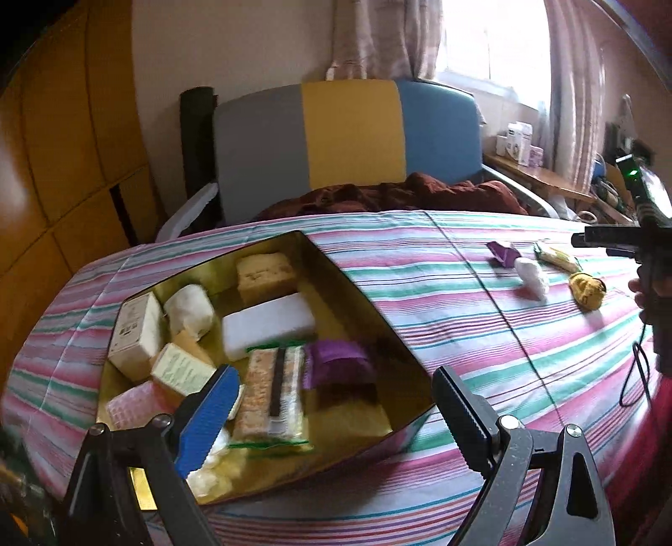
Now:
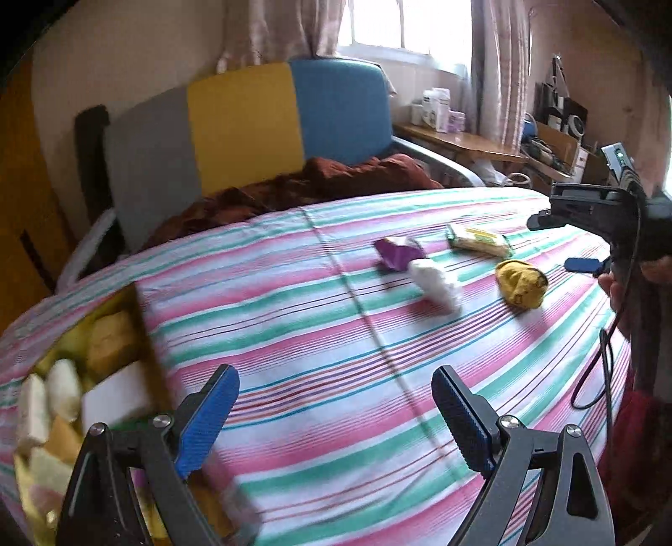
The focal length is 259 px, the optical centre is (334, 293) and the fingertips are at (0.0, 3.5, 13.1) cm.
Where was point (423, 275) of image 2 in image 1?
[525, 268]
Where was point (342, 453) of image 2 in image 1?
[482, 371]
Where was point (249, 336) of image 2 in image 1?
[403, 289]
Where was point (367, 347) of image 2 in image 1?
[491, 309]
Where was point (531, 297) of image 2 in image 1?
[593, 299]
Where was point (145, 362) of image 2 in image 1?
[306, 295]
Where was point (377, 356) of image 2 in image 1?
[498, 315]
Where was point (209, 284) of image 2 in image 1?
[358, 250]
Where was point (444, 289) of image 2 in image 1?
[539, 281]
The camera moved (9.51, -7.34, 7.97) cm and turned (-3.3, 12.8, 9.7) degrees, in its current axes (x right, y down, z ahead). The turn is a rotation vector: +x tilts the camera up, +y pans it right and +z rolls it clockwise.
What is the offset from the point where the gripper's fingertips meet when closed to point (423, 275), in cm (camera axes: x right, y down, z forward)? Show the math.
Match in image 1: (525, 268)
Lens distortion: too large to triangulate
Depth ≈ 25.4 cm
Right of the camera ≈ 9.2 cm
Down from the camera ≈ -1.9 cm
From the fingertips = (right, down, depth) - fingertips = (9.2, -1.9, 25.4) - (0.0, 3.5, 13.1) = (9.2, -5.4, 12.3) cm
Is that point where the fingertips would close? no
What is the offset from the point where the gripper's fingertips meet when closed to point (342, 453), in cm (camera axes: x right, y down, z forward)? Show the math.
Match in image 1: (482, 371)
Lens distortion: too large to triangulate
Depth ≈ 16.0 cm
Right of the camera ≈ 0.6 cm
Down from the camera ≈ 11.4 cm
From the fingertips = (right, down, depth) - fingertips = (0.6, 11.4, 16.0) - (0.0, 3.5, 13.1) = (0.6, 7.9, 2.9) cm
Is that point where the fingertips would close? no
